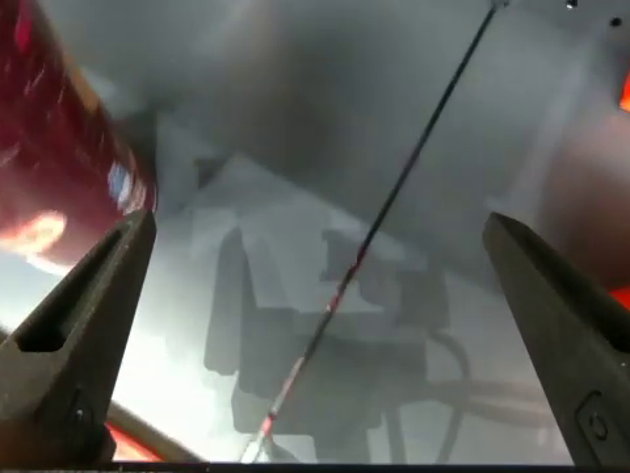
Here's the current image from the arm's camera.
Between point <516, 406> and point <568, 128>, which is further from where the shot was taken?
Point <568, 128>

Can you see whether point <54, 436> or point <194, 78> is farther from the camera?
Point <194, 78>

So how far away from us is point <63, 432> in this picture in metres?
Approx. 0.07 meters

